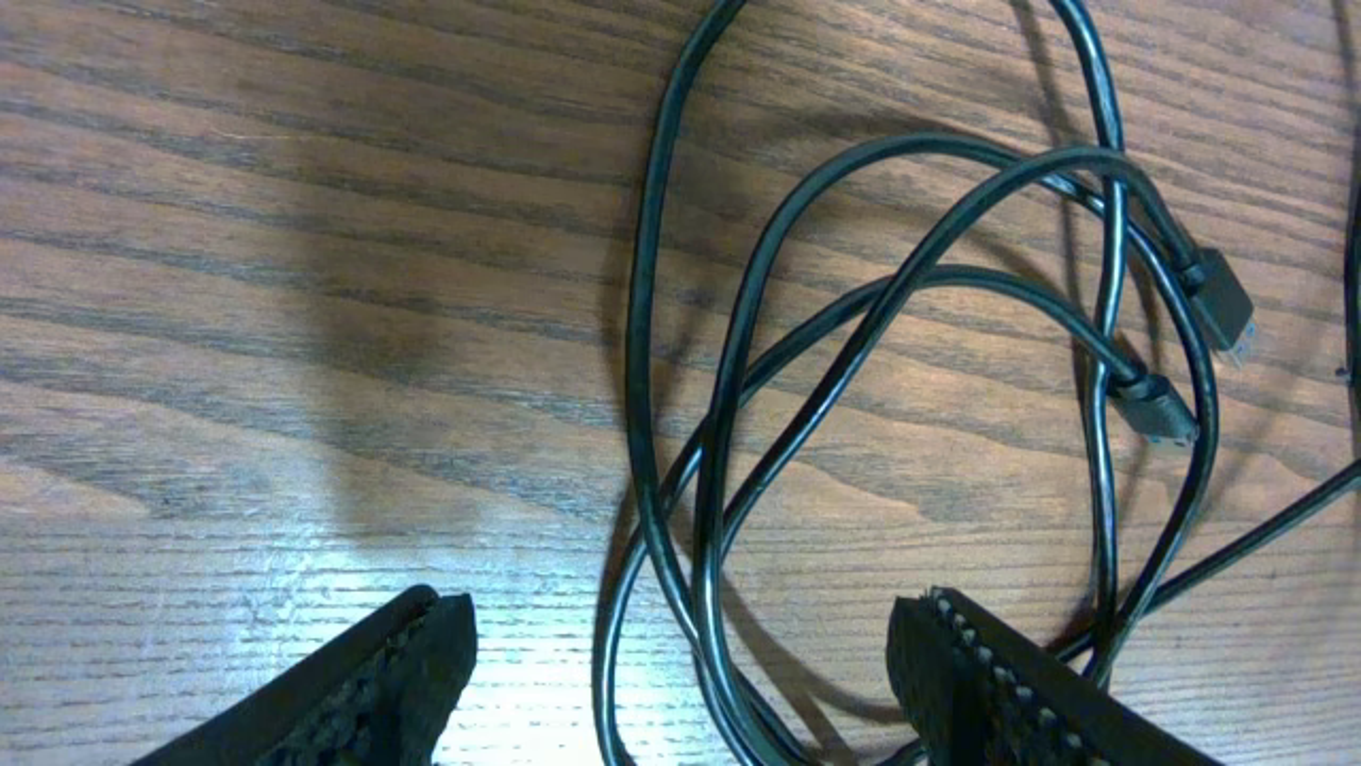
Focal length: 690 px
Tell me the width of the small plug at <1151, 405> in the real world.
0.014 m

What distance is the small plug at <1151, 405> from the camera at?
0.173 m

